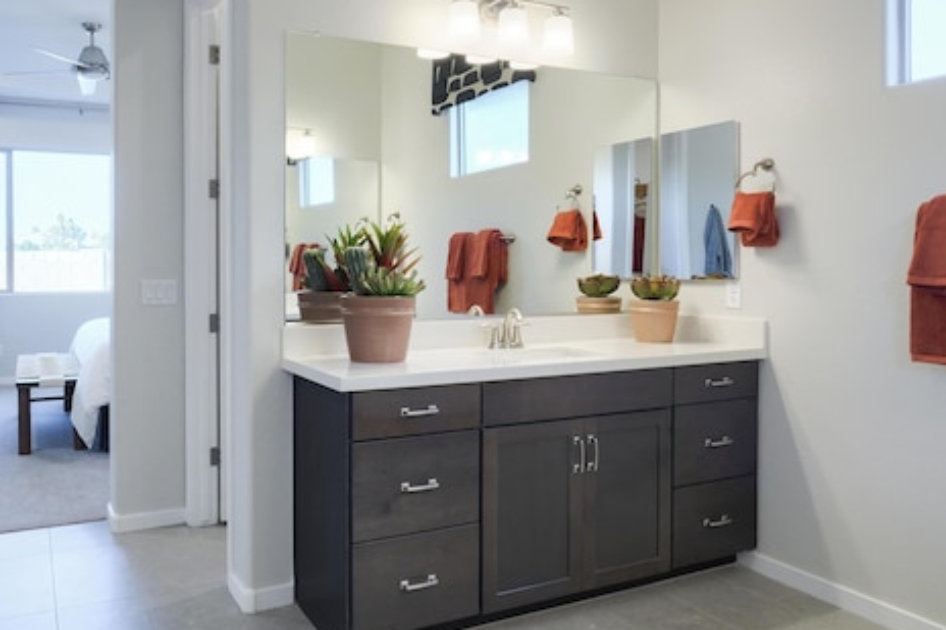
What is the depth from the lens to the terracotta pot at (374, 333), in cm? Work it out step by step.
Opposite edges: (342, 313), (415, 313)
Physical size across the view ≈ 24.5 cm
Apparent size = 415 − 342 = 73 px
Focal length ≈ 740 px
Depth = focal length × physical size ÷ apparent size = 740 × 24.5 ÷ 73 = 248.4 cm
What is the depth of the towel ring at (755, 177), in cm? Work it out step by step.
Opposite edges: (735, 181), (775, 181)
Physical size across the view ≈ 15.7 cm
Apparent size = 775 − 735 = 40 px
Depth = focal length × physical size ÷ apparent size = 740 × 15.7 ÷ 40 = 290.4 cm
